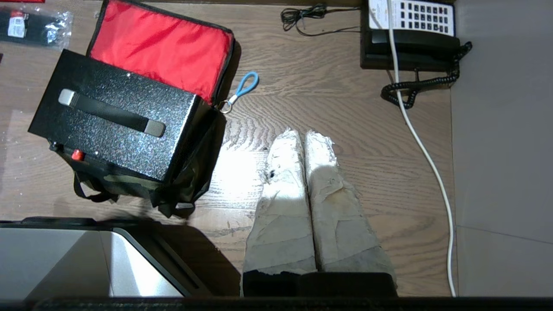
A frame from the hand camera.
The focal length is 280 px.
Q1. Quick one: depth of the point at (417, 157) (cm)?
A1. I'd say 63cm.

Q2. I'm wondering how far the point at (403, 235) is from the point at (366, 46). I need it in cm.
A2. Looks like 42cm.

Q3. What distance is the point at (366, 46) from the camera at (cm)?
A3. 61cm, roughly.

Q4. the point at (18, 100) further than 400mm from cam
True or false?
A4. True

